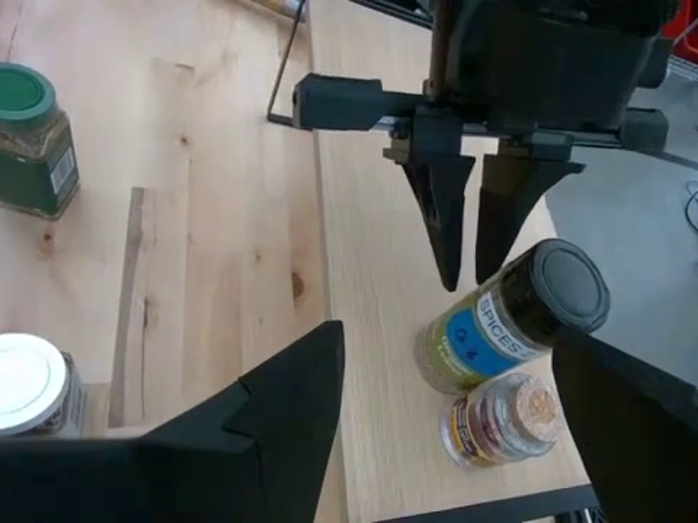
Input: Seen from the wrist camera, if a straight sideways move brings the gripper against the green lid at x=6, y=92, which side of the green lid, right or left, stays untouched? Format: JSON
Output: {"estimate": "left"}
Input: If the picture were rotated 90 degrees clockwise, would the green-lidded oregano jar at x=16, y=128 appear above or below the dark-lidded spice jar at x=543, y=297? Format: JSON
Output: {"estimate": "above"}
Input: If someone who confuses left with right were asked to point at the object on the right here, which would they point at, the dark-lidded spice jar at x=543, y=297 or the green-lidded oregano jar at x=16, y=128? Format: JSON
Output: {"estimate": "the green-lidded oregano jar"}
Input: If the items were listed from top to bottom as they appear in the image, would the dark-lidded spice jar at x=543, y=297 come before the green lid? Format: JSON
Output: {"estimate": "no"}
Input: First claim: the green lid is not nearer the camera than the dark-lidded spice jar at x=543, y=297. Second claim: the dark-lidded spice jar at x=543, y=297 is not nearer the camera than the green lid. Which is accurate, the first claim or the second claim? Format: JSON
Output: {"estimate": "the first claim"}
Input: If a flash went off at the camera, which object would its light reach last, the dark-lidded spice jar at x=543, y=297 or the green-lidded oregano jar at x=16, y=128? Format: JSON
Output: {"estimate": "the green-lidded oregano jar"}
